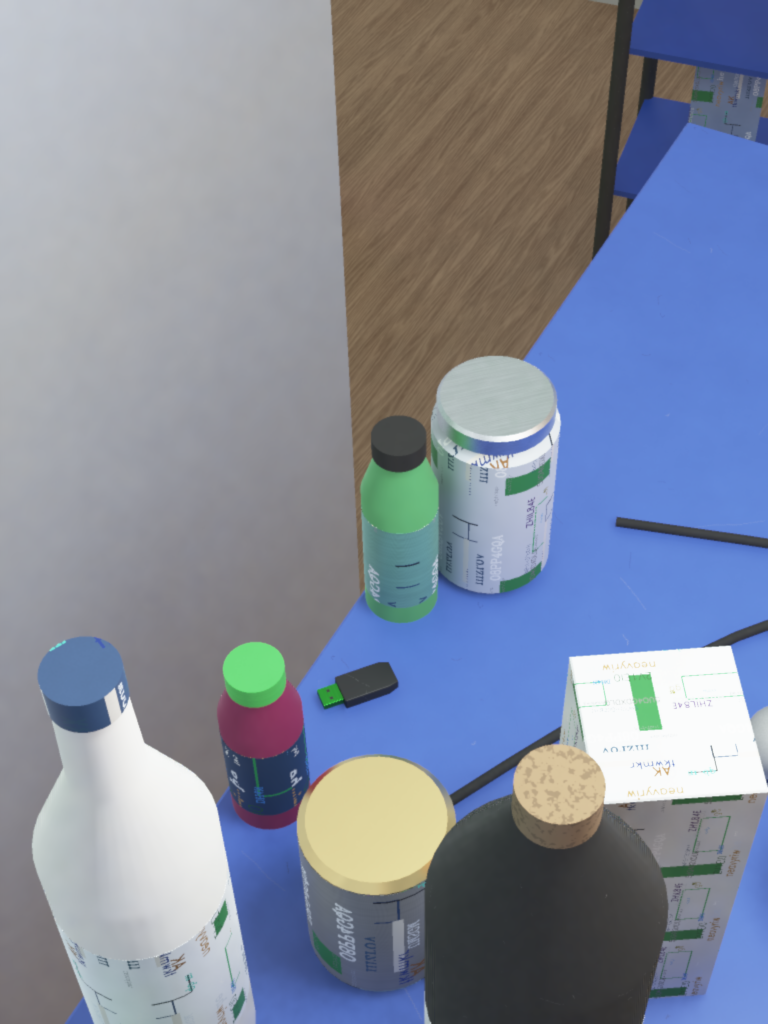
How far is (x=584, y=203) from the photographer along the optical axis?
2628mm

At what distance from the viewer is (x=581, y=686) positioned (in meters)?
0.687

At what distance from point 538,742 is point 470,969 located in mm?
337

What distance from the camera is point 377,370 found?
238.4 centimetres

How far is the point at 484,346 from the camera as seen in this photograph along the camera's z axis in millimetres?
2413

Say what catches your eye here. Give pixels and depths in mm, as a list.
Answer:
- can (371,867): 727 mm

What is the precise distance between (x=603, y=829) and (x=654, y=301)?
654mm

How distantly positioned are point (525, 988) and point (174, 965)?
0.598 ft

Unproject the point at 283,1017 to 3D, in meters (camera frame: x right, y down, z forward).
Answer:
(-0.050, 0.250, 0.797)

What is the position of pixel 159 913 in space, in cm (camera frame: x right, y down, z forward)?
(-8.9, 15.8, 63.5)

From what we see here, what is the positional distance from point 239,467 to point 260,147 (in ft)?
1.078

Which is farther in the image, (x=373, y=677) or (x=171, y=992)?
(x=373, y=677)

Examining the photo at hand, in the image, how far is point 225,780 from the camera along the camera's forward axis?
1.816 m

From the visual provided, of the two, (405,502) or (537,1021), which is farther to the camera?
(405,502)

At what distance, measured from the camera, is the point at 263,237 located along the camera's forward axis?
1421 mm

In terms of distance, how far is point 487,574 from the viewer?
0.945 meters

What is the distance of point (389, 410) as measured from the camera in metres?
2.330

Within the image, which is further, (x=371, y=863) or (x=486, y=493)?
(x=486, y=493)
